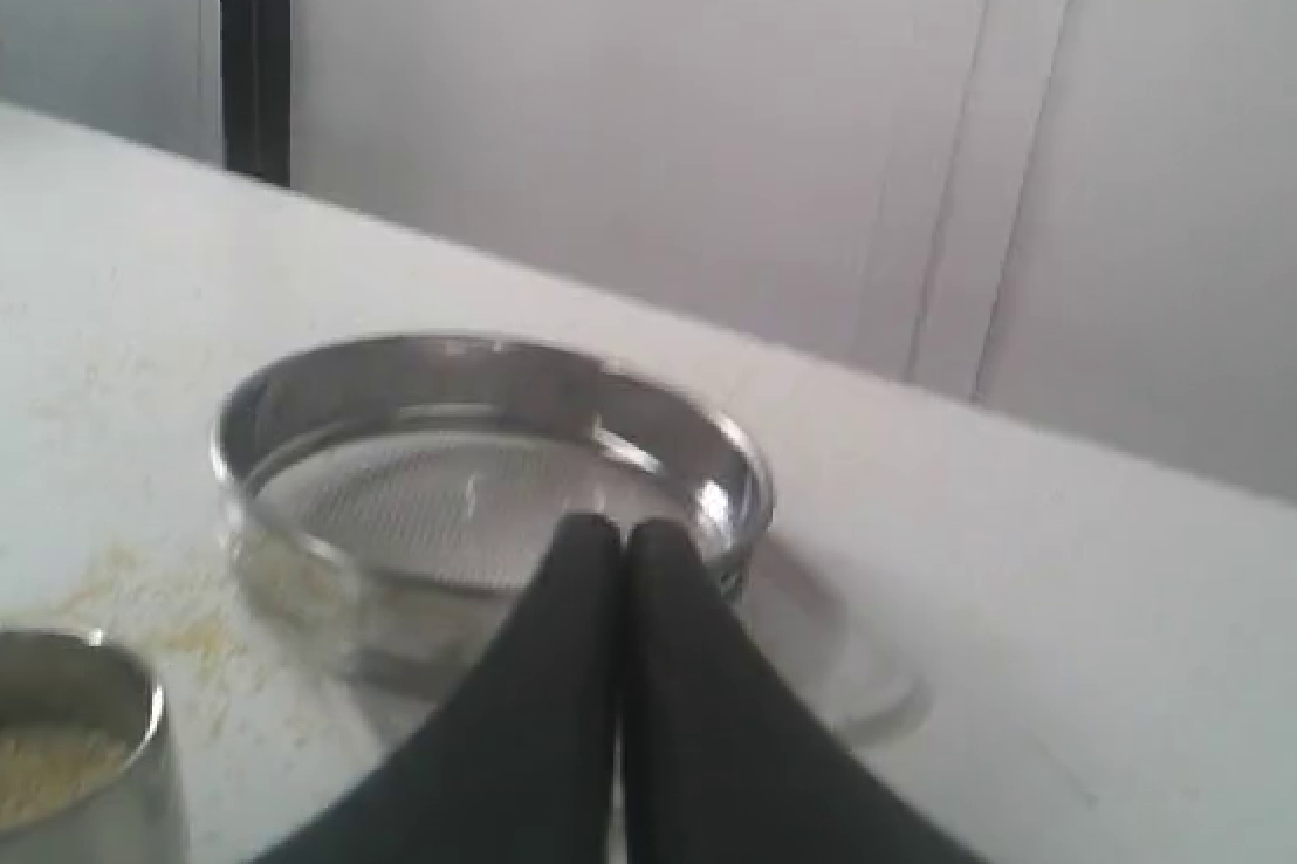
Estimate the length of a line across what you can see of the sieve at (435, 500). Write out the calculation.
True size ~ 20.4 cm
Edge pixels: (231, 552), (735, 426)
Size in the image = sqrt((735 - 231)**2 + (552 - 426)**2) = 520 px
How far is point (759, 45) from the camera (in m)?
1.114
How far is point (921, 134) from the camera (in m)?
1.059
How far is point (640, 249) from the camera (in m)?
1.244
